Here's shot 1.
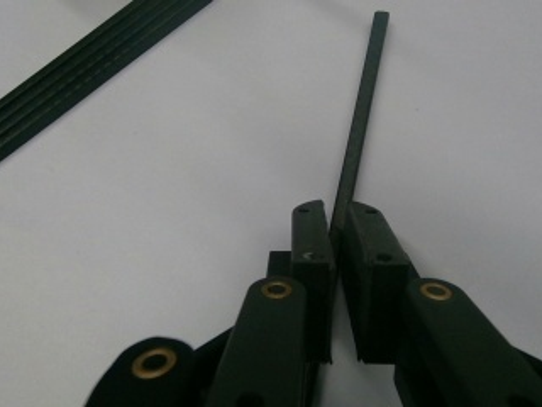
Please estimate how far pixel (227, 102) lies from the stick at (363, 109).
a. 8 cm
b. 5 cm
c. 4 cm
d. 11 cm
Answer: b. 5 cm
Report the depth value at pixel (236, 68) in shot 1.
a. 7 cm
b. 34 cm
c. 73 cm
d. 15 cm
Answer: d. 15 cm
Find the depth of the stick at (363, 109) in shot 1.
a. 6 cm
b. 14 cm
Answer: b. 14 cm
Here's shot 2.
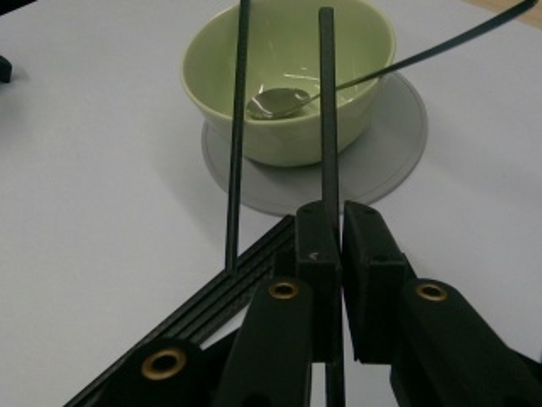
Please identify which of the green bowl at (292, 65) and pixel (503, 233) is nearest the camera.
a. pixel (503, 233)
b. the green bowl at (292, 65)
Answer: a. pixel (503, 233)
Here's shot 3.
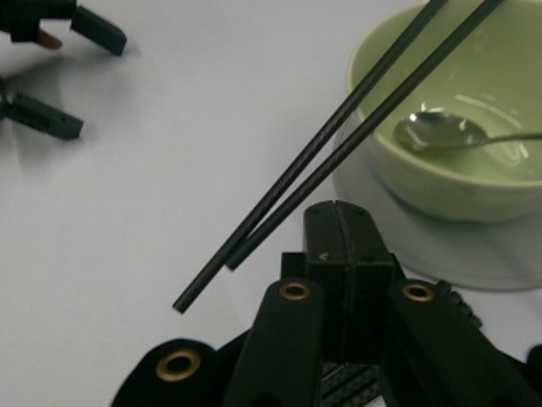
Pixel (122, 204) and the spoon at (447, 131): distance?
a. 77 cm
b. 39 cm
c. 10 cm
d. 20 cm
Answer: d. 20 cm
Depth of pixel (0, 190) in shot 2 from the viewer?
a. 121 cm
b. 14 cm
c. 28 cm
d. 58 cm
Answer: c. 28 cm
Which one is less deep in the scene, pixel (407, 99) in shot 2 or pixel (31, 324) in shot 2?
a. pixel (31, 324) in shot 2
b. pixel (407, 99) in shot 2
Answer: a. pixel (31, 324) in shot 2
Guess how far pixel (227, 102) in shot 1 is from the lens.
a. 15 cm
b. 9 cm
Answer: a. 15 cm
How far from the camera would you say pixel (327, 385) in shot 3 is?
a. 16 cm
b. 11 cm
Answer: a. 16 cm
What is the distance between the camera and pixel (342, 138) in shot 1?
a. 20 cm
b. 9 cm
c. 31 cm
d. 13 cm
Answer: d. 13 cm
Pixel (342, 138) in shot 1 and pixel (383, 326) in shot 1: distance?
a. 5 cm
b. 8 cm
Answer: b. 8 cm
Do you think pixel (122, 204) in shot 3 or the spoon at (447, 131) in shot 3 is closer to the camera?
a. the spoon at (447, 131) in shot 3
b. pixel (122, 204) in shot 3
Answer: a. the spoon at (447, 131) in shot 3
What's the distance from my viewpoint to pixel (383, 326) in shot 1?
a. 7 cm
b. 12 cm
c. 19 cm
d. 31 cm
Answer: a. 7 cm
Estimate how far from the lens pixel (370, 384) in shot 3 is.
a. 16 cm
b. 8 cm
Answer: a. 16 cm
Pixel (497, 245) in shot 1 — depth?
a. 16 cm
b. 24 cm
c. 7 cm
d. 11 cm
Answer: d. 11 cm
